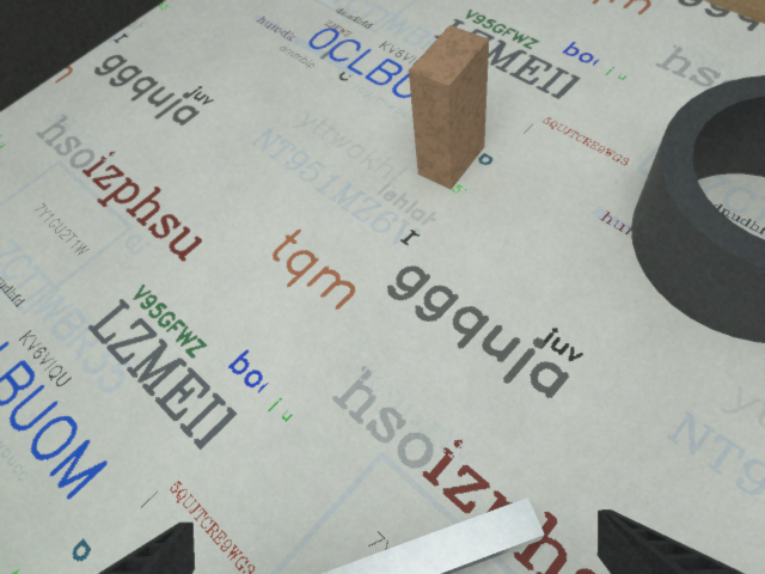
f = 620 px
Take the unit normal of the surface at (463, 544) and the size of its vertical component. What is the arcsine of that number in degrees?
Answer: 90
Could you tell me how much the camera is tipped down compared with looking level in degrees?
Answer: 59
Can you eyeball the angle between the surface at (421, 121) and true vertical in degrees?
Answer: 0
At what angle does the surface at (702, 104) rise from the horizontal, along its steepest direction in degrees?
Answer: 0
